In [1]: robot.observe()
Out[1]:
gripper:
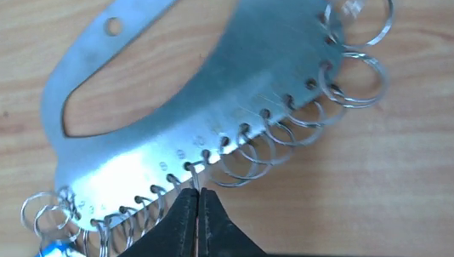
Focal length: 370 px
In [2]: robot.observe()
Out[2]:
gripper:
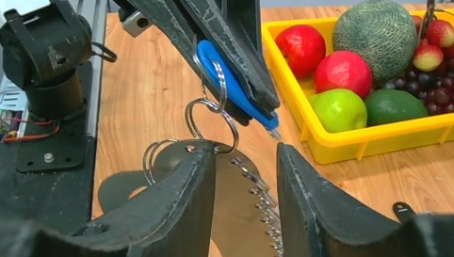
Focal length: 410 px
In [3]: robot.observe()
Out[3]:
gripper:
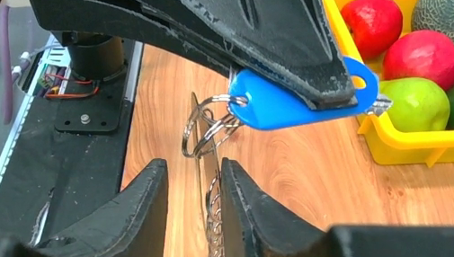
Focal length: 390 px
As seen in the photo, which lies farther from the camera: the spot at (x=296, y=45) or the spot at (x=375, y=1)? The spot at (x=375, y=1)
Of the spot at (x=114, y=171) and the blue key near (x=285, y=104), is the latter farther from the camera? No
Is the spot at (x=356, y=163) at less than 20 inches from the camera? Yes
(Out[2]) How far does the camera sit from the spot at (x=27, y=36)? ~16.1 inches
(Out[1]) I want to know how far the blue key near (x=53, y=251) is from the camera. ~7.1 inches
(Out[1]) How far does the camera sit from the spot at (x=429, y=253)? ~5.7 inches
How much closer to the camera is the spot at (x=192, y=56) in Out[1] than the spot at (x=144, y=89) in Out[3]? 12.2 inches
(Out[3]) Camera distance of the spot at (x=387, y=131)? ~14.4 inches
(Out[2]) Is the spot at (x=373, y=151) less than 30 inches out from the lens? Yes
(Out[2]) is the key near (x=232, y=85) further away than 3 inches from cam Yes
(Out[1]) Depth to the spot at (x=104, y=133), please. ~6.7 inches
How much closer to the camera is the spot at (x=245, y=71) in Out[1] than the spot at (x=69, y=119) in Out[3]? 10.5 inches
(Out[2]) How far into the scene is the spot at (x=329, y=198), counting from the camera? ~3.6 inches
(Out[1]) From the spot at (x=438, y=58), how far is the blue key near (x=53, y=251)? ~7.6 inches
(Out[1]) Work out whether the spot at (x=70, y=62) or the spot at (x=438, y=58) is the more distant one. The spot at (x=70, y=62)
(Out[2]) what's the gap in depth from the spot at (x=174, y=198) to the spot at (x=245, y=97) ~1.9 inches
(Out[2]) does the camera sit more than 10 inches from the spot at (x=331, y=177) Yes
